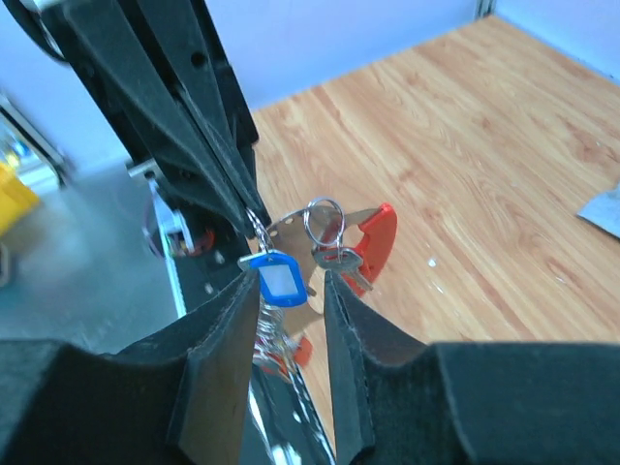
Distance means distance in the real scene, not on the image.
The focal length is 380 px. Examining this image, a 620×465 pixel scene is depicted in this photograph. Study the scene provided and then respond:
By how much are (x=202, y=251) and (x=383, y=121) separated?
405 millimetres

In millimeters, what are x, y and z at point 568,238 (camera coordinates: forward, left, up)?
(512, -359, -12)

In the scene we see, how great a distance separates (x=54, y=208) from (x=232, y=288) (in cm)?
75.8

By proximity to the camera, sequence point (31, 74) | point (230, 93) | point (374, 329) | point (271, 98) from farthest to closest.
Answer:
point (271, 98)
point (31, 74)
point (230, 93)
point (374, 329)

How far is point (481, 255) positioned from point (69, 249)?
66.9 centimetres

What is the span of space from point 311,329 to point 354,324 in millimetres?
424

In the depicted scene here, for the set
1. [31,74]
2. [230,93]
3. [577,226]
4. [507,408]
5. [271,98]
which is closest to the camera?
[507,408]

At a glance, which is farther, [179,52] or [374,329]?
[179,52]

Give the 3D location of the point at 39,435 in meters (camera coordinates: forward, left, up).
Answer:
(0.032, 0.023, -0.018)

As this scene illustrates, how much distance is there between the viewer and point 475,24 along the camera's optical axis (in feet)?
2.77

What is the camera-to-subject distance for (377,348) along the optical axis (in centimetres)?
7.5

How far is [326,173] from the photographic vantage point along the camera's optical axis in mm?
655

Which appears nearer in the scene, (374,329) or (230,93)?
(374,329)

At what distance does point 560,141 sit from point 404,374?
2.350 ft

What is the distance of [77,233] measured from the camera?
670mm

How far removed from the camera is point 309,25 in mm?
774

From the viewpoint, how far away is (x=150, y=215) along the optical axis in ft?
2.18

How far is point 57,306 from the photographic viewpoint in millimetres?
584

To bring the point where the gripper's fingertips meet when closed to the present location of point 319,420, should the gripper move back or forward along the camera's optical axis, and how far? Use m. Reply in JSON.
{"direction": "forward", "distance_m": 0.286}

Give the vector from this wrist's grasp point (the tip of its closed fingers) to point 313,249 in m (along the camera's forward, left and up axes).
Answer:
(0.032, -0.009, 0.010)

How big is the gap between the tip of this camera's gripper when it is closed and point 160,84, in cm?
10.3

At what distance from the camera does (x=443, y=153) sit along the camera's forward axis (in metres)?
0.64

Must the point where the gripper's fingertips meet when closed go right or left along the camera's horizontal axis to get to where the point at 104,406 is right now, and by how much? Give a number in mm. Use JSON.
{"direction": "left", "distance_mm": 17}

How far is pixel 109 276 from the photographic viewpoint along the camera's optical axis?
0.60 meters

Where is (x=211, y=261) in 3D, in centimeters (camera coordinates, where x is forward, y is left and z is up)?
(58.3, 14.7, -4.8)

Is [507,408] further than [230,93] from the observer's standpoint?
No

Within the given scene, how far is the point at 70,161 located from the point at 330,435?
0.73 metres
